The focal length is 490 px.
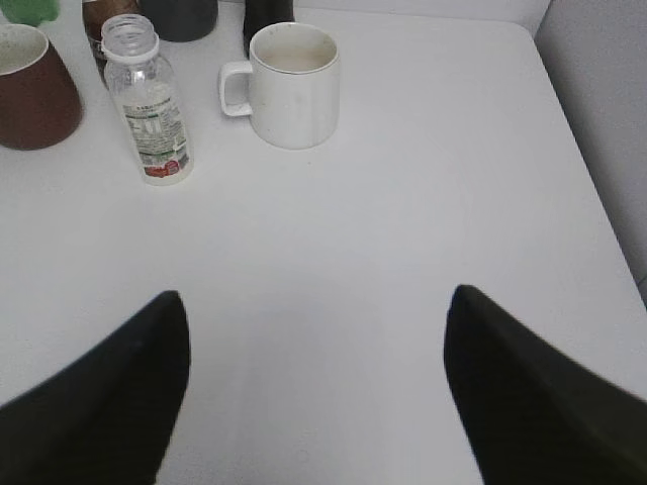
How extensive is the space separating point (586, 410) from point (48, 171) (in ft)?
1.56

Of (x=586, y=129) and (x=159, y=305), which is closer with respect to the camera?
(x=159, y=305)

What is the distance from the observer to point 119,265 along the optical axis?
1.284ft

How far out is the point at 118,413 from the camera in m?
0.08

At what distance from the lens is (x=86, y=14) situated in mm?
454

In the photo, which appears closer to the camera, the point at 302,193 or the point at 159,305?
the point at 159,305

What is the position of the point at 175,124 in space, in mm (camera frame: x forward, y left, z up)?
(400, 121, 80)

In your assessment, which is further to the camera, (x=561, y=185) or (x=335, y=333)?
(x=561, y=185)

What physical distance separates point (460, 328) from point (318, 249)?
30.5 centimetres

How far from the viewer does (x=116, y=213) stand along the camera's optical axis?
1.383 ft

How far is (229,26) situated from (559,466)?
615 millimetres

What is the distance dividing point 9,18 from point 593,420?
0.70 metres

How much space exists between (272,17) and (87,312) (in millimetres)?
335

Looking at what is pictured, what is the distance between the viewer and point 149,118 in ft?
1.25

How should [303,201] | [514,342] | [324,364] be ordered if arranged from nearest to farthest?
[514,342] → [324,364] → [303,201]

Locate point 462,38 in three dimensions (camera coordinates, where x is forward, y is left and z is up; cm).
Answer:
(61.1, -16.7, 22.7)

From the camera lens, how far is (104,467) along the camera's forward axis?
0.07m

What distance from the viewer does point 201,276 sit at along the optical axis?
1.279 ft

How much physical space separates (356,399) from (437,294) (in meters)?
0.11

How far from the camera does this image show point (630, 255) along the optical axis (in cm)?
44.6

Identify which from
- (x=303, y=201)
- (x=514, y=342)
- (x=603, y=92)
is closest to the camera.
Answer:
(x=514, y=342)

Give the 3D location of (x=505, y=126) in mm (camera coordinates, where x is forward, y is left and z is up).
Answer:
(519, -188, 102)

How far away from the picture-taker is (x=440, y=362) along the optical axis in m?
0.36
